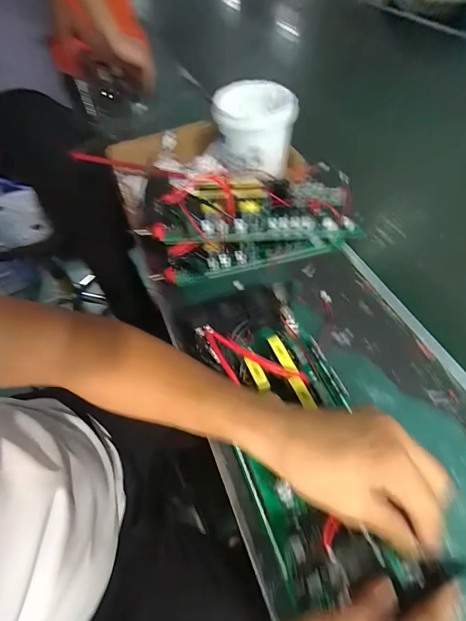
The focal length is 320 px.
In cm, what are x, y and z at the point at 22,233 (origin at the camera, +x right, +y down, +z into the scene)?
(-63.1, -23.0, 95.3)

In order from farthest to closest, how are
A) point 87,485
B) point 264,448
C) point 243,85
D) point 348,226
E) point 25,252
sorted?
1. point 25,252
2. point 243,85
3. point 348,226
4. point 87,485
5. point 264,448

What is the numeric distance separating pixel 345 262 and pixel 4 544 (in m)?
0.463

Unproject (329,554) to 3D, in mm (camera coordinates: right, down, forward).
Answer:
(70, 177, 231)

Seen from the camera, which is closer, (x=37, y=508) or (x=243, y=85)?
(x=37, y=508)

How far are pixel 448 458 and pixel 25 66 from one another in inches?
45.97

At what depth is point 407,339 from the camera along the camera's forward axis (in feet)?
1.249

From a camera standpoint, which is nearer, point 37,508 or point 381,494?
point 381,494

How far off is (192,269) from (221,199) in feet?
0.344

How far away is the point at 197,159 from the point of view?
595 mm

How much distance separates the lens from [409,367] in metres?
0.360

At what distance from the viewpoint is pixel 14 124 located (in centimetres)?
78.1

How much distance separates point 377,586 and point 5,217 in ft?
3.919

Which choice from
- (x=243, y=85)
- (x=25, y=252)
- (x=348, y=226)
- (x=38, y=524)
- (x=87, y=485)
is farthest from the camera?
(x=25, y=252)

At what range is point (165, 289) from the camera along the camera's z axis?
45.1 centimetres

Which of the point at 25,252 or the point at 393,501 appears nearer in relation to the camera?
the point at 393,501

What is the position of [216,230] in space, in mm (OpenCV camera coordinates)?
(-21, -101, 404)

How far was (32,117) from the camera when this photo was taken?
2.425 ft

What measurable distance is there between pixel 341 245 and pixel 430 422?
0.266m

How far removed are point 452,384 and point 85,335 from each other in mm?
384

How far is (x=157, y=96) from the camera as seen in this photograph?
894mm

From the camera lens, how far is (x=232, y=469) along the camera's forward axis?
1.061 ft

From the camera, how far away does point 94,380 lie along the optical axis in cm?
28.4
